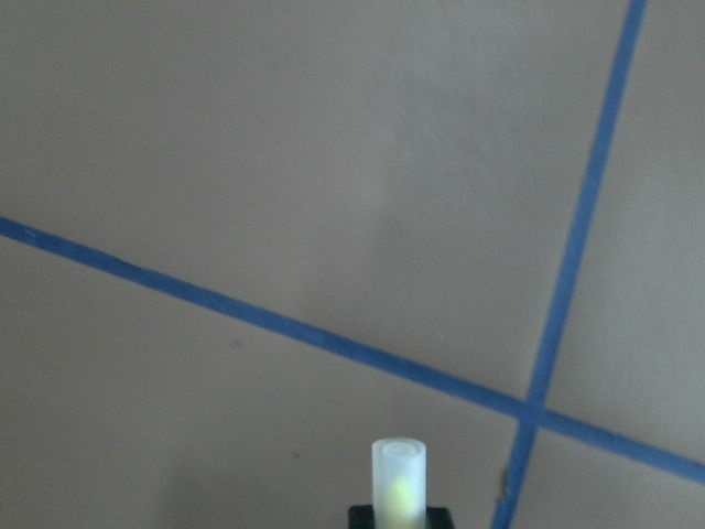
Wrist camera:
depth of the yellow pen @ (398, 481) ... 0.139 m
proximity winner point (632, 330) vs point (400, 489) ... Point (400, 489)
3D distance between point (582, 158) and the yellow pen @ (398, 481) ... 0.208 m
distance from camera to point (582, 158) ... 0.273 m
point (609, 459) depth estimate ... 0.249 m
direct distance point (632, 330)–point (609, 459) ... 0.065 m
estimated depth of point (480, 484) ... 0.248 m
